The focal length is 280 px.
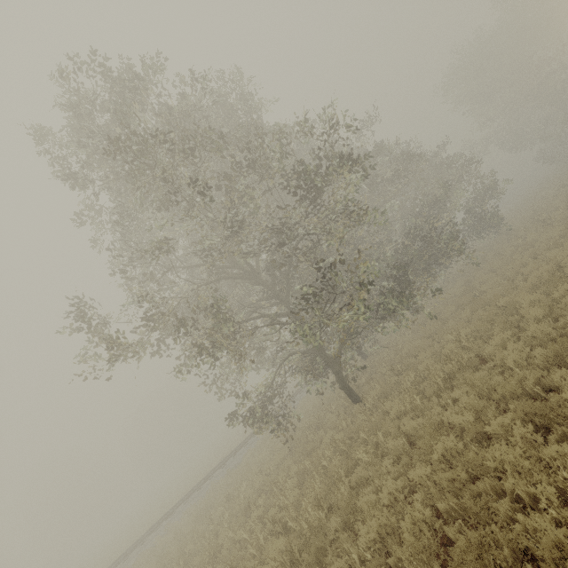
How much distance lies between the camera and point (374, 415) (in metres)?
9.82

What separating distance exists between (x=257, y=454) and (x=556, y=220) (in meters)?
22.2

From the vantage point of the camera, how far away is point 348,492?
7.12m

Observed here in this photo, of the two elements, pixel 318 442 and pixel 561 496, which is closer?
pixel 561 496

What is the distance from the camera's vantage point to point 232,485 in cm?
1709

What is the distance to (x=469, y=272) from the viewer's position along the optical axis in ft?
67.3

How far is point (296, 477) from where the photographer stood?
35.8ft

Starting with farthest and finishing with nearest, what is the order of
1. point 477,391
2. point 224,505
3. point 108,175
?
1. point 224,505
2. point 108,175
3. point 477,391

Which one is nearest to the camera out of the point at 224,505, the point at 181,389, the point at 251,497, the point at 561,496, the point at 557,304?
the point at 561,496

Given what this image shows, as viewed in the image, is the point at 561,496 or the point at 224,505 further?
the point at 224,505

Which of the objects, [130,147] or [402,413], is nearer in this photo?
[130,147]

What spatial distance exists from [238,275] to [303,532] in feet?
31.8

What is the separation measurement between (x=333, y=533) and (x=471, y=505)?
138 inches

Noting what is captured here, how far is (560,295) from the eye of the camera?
8.13 m

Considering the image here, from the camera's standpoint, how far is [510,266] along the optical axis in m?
13.9

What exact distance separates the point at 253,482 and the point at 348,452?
6744mm

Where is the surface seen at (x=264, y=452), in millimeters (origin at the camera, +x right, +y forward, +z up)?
(-1230, 17500, -10363)

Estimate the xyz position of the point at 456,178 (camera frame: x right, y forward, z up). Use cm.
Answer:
(1271, 2091, 774)
